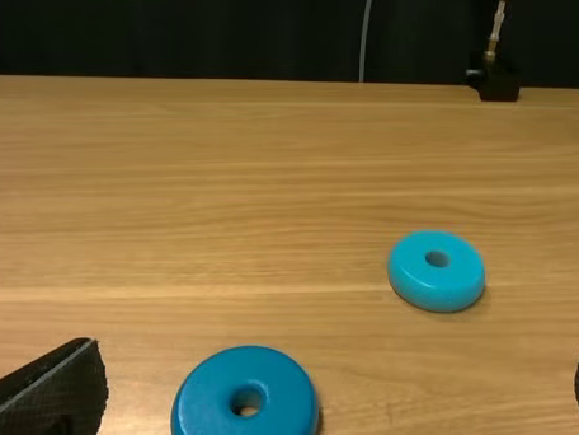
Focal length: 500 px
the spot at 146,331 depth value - 291 mm.
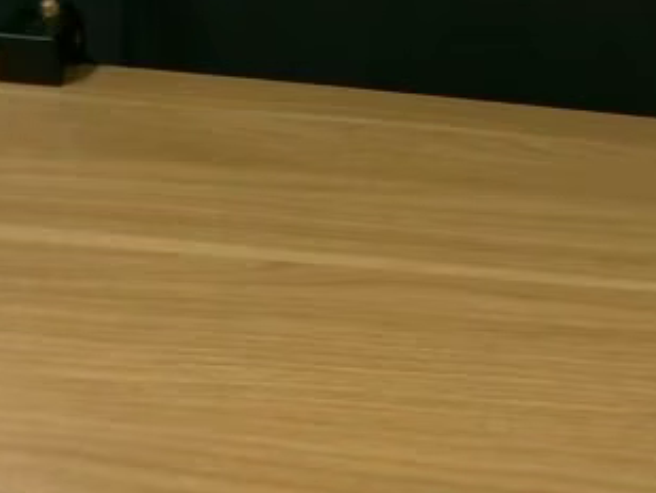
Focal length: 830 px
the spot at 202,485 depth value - 293 mm.
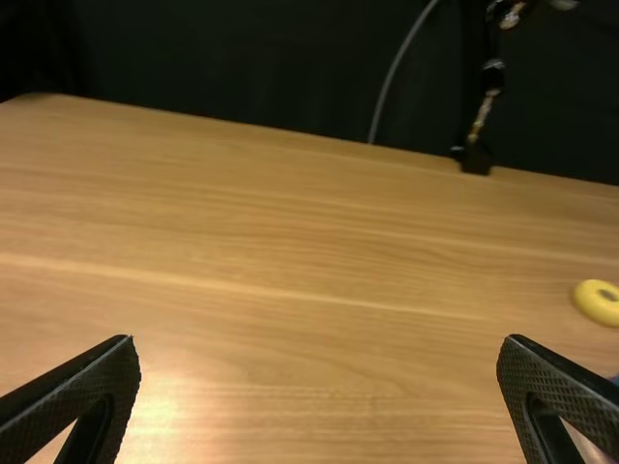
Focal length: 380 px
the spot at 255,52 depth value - 613 mm.
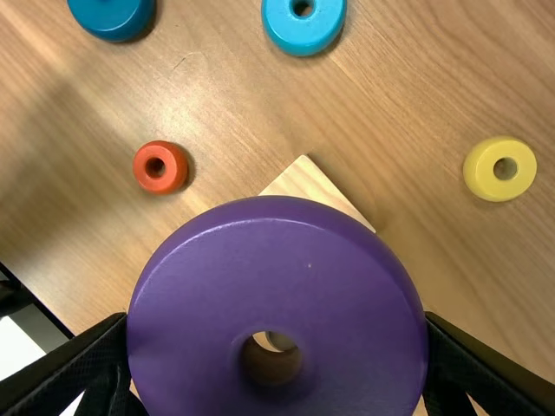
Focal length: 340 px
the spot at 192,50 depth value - 271 mm.
